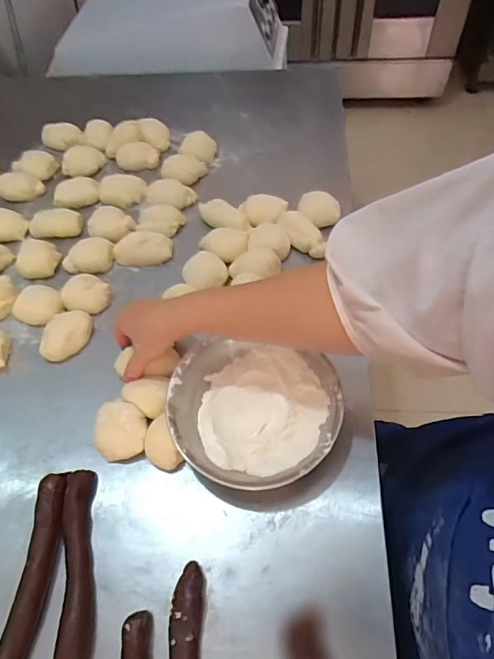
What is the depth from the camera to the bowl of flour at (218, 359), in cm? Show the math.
Opposite edges: (166, 412), (344, 412)
Real span parallel to the image plane ≈ 20.4 cm
Apparent span = 344 - 166 = 178 px
Focal length ≈ 470 px
Depth = focal length * real span / apparent span = 470 * 20.4 / 178 = 53.9 cm
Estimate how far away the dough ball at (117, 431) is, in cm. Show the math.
Opposite edges: (119, 400), (119, 462)
Real span parallel to the image plane ≈ 7.2 cm
Apparent span = 462 - 400 = 62 px
Depth = focal length * real span / apparent span = 470 * 7.2 / 62 = 54.6 cm
